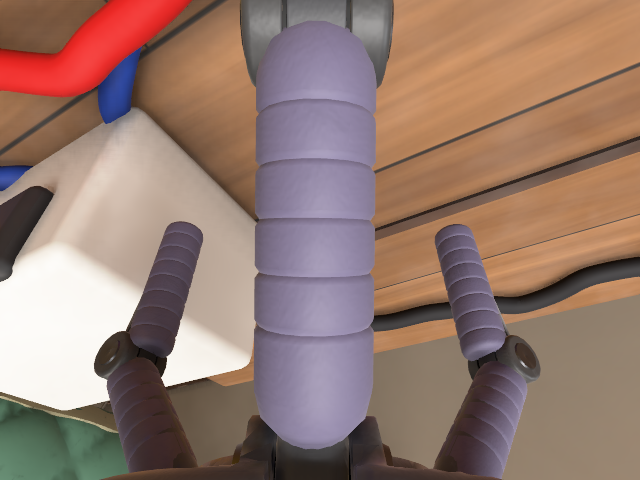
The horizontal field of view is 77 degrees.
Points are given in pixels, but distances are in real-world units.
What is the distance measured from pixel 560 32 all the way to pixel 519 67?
0.072ft

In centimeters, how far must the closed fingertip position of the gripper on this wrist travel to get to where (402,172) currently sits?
14.7

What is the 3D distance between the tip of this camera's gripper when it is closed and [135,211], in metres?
0.11

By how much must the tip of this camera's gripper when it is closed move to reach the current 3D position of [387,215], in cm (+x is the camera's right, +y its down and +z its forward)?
(5.0, 0.4, 16.7)

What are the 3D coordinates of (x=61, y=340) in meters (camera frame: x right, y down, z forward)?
(-0.135, 0.053, 0.212)

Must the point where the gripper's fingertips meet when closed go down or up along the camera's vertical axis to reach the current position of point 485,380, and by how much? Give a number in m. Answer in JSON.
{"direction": "down", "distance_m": 0.060}

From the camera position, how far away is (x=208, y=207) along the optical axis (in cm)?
25.1

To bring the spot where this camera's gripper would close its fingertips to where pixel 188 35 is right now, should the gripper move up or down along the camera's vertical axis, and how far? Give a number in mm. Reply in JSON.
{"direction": "up", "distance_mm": 79}

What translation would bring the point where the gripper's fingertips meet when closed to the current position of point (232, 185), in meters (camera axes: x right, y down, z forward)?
(-0.059, -0.015, 0.145)

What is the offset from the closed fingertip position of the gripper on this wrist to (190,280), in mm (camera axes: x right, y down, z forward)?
(-44, 36, 8)

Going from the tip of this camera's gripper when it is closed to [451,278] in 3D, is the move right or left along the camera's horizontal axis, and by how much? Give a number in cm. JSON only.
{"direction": "right", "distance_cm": 4.4}

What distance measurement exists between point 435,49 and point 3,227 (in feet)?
0.71

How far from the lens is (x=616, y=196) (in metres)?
0.28

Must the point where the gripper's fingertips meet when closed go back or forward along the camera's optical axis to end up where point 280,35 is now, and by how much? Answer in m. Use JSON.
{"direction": "back", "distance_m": 0.089}

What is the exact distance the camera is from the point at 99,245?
0.17 m

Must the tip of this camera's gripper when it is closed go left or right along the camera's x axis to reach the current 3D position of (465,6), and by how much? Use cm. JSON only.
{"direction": "right", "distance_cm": 6.8}

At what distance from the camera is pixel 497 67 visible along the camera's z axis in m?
0.21

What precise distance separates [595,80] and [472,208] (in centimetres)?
10.5

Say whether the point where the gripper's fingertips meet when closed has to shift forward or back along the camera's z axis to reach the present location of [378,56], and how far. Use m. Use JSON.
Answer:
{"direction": "back", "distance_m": 0.087}

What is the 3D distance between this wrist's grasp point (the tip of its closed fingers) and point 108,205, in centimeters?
11.0
